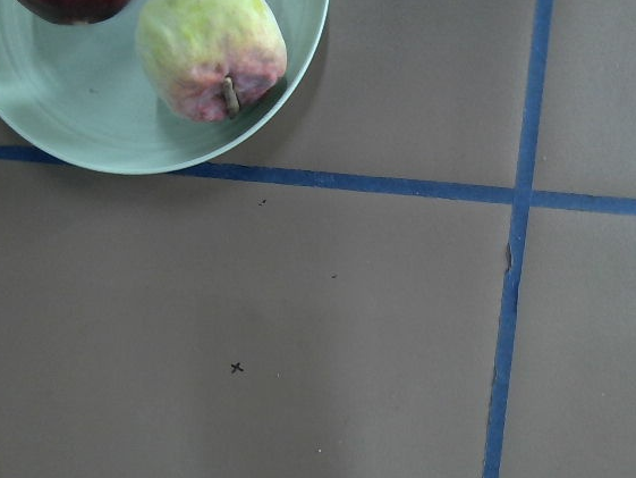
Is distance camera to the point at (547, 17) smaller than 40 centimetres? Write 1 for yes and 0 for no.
1
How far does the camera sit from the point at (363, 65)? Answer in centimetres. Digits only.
32.7
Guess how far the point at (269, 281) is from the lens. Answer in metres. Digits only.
0.334
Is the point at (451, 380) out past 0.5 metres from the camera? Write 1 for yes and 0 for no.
0
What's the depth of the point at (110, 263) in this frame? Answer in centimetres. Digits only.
34.2
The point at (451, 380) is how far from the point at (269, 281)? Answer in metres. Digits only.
0.131
